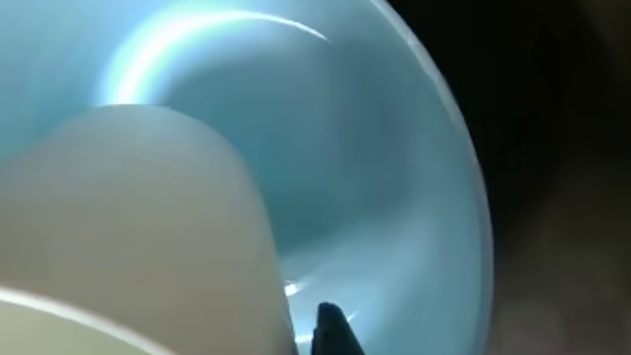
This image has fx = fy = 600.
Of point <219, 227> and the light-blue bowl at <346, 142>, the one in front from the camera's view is point <219, 227>.
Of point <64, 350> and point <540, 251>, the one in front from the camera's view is point <64, 350>.
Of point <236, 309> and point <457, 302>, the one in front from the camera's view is point <236, 309>.
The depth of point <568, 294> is 5.4 inches.
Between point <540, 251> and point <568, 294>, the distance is 0.4 inches.
